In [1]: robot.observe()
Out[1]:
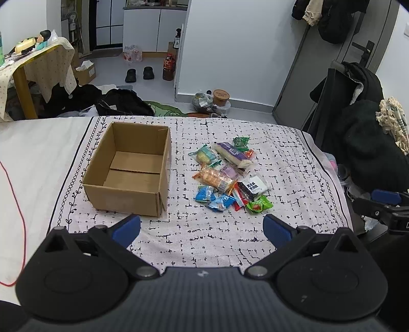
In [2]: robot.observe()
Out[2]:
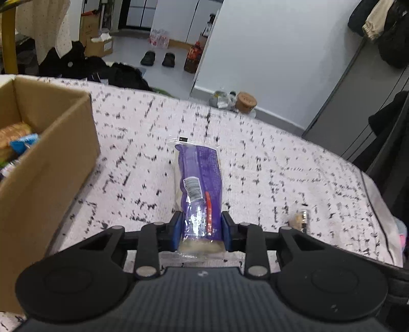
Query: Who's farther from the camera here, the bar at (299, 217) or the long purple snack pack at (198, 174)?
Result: bar
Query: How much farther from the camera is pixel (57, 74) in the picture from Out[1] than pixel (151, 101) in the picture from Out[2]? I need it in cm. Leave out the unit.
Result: 48.0
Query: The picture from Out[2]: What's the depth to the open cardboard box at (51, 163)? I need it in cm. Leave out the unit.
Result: 11.2
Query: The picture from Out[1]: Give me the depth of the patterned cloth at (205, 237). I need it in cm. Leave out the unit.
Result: 35.1
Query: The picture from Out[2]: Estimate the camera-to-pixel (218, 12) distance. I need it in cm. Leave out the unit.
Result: 83.0
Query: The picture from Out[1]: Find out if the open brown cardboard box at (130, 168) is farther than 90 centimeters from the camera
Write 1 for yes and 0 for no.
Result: 0
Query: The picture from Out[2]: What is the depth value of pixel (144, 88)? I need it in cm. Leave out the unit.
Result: 93.0
